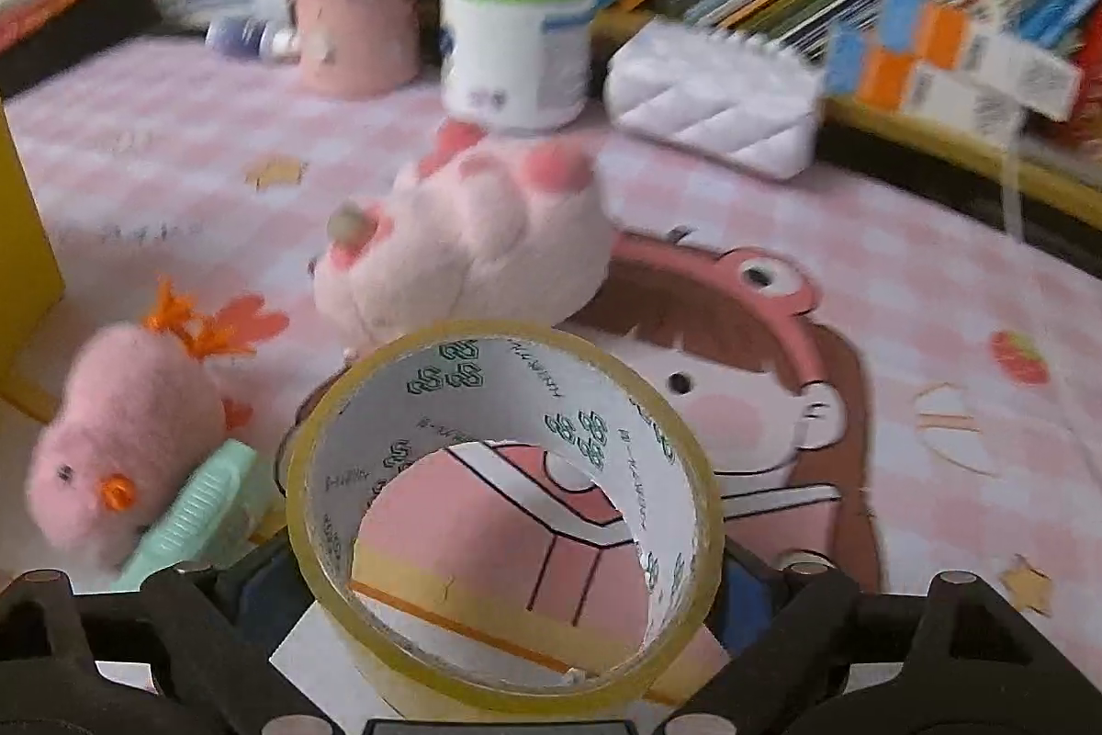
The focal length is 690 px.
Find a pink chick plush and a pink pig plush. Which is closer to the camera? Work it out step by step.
Pink chick plush: pixel (126, 439), depth ≈ 17.1 cm
Pink pig plush: pixel (475, 246), depth ≈ 21.3 cm
Comparison: 17.1 < 21.3
Closer: pink chick plush
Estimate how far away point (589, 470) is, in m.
0.158
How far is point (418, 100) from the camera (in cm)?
42.1
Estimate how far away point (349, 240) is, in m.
0.215
